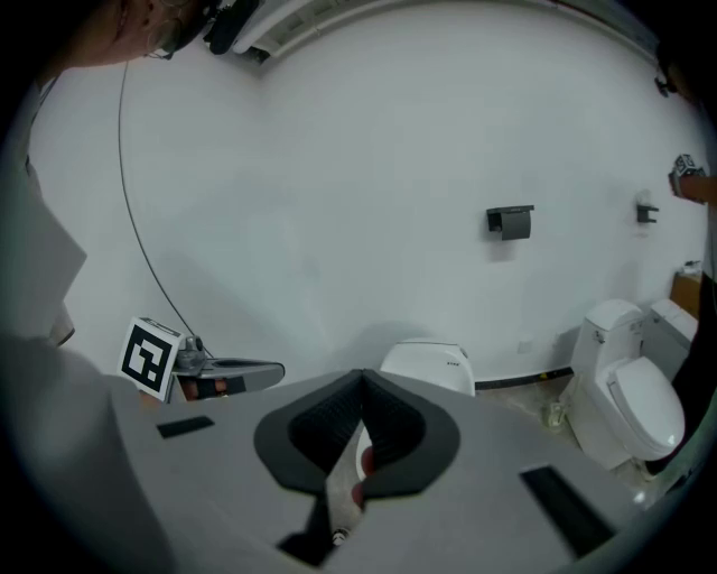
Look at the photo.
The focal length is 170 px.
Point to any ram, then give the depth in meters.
The camera can't see the ram from here.
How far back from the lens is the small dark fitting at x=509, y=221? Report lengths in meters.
Around 0.51 m.
